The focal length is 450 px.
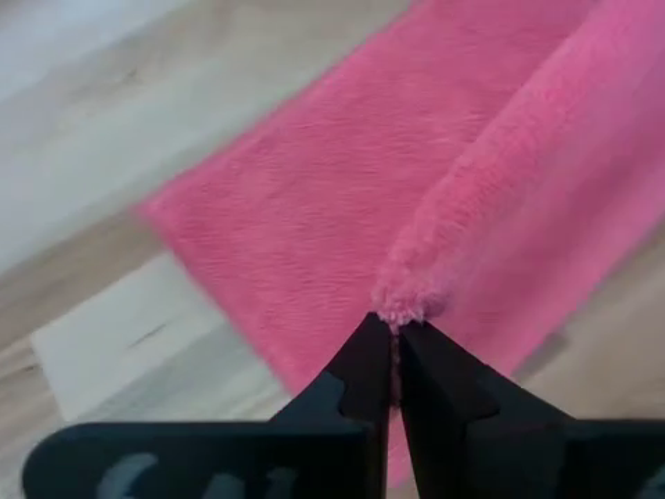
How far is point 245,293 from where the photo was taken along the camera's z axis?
0.627 feet

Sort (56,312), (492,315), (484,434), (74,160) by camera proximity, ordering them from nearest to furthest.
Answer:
(484,434) < (492,315) < (56,312) < (74,160)

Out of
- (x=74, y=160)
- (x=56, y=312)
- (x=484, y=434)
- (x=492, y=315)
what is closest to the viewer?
(x=484, y=434)

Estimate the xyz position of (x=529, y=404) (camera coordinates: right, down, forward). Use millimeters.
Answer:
(27, 21, 61)

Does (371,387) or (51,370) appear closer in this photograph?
(371,387)

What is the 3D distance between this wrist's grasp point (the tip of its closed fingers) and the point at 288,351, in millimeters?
81

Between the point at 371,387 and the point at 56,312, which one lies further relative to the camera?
the point at 56,312

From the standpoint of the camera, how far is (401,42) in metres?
0.233

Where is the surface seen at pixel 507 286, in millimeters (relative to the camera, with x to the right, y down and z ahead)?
(69, 14, 173)

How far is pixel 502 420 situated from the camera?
0.056 meters

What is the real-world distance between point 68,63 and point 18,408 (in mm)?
178

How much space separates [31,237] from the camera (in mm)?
210

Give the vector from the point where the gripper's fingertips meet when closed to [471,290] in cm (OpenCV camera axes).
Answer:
(4.0, -0.4, 6.2)

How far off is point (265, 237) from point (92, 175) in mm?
94

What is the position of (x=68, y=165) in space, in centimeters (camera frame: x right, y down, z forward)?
(-12.9, -4.1, 22.3)

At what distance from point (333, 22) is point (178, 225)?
13.6cm

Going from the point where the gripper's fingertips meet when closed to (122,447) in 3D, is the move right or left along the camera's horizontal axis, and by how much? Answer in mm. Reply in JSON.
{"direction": "left", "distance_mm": 30}

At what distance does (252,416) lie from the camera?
0.173 m

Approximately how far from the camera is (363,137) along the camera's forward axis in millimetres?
214

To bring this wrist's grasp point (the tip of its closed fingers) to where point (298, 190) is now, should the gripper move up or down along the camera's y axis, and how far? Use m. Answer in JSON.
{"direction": "up", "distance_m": 0.047}

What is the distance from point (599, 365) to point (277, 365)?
0.412ft

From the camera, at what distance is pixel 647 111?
0.188 meters

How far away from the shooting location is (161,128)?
0.226 metres

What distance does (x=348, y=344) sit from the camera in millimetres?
86

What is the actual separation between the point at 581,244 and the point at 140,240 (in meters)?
0.190

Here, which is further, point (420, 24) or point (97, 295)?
point (420, 24)

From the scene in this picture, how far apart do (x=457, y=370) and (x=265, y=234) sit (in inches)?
5.51
